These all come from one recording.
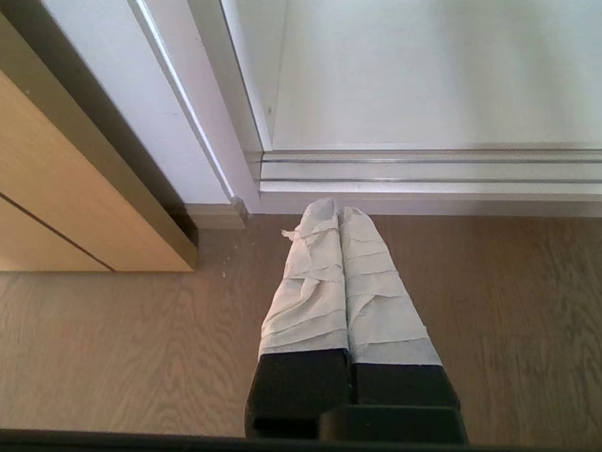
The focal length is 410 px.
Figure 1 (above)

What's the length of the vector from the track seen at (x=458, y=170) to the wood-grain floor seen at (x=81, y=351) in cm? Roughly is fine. 72 cm
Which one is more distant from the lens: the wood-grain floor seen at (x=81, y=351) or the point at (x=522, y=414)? the wood-grain floor seen at (x=81, y=351)
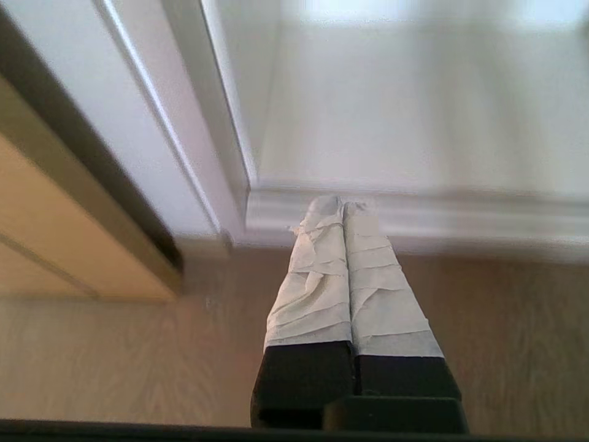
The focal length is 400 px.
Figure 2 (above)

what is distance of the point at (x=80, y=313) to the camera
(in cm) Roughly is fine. 75 cm
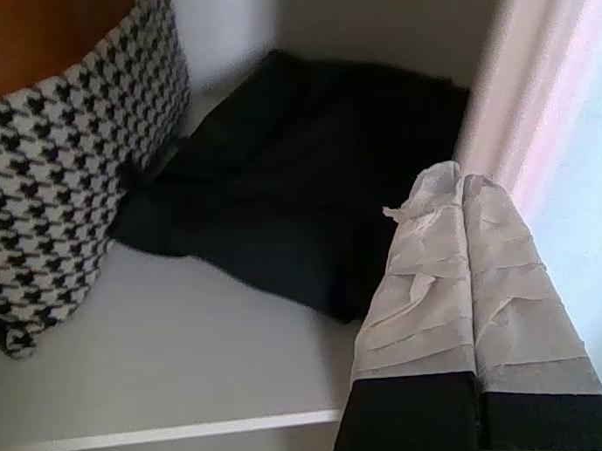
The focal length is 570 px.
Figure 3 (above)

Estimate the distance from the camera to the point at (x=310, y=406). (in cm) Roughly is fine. 48 cm
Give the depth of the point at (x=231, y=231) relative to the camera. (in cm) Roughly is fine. 53 cm
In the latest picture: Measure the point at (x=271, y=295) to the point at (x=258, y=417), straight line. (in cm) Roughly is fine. 13 cm
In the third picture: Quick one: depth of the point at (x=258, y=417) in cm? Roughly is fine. 47 cm
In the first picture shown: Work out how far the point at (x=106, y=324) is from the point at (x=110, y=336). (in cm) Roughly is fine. 2 cm
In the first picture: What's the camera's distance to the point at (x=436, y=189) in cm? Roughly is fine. 70 cm
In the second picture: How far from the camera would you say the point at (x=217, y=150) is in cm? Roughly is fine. 54 cm
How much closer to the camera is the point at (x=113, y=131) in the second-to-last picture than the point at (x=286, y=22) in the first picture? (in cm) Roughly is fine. 41 cm
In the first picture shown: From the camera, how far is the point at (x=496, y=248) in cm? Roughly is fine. 71 cm
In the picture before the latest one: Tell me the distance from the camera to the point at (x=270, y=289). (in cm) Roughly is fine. 75 cm
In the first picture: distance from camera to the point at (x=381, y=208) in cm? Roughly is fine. 74 cm
